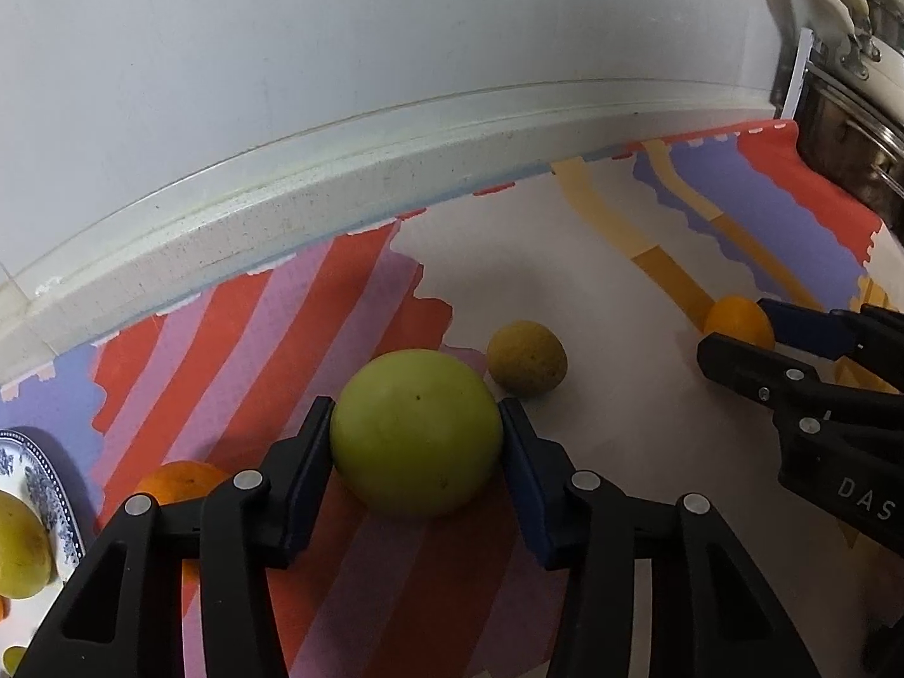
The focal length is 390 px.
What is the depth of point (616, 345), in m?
0.145
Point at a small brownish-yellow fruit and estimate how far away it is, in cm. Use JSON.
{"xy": [527, 356], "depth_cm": 12.1}
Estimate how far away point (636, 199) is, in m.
0.205
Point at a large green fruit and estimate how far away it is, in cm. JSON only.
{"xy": [413, 434], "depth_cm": 8.3}
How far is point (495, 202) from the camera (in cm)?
19.5
